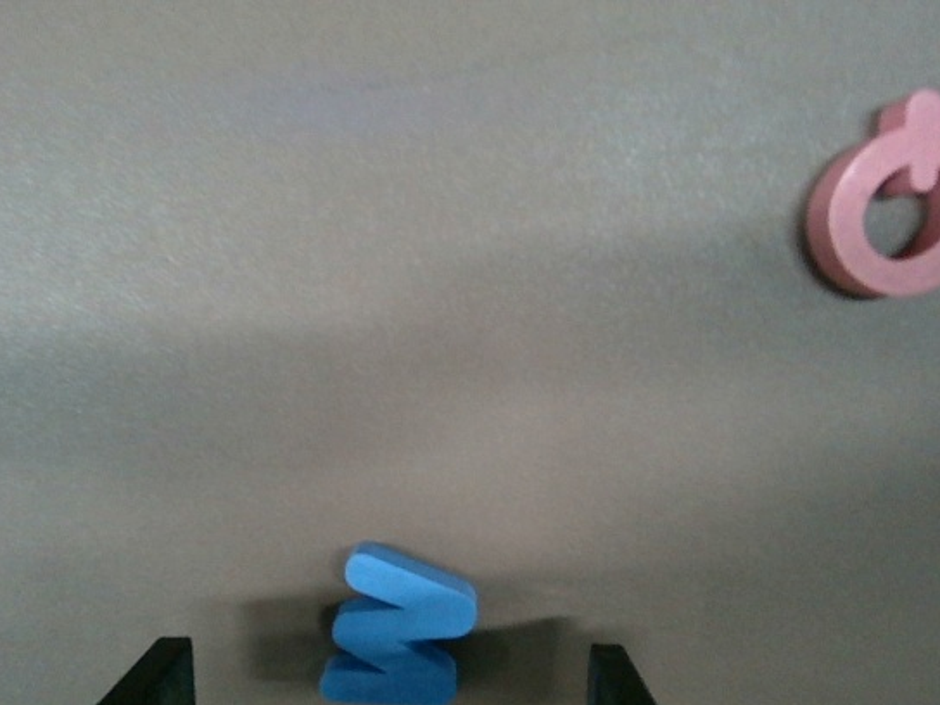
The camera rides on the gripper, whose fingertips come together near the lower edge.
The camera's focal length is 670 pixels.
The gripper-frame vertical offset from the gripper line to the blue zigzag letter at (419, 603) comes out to 0.023 m up.
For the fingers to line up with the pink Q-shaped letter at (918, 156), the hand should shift 0.107 m right.
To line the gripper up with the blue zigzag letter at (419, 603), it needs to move 0.007 m right.
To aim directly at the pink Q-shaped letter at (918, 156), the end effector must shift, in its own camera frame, up.
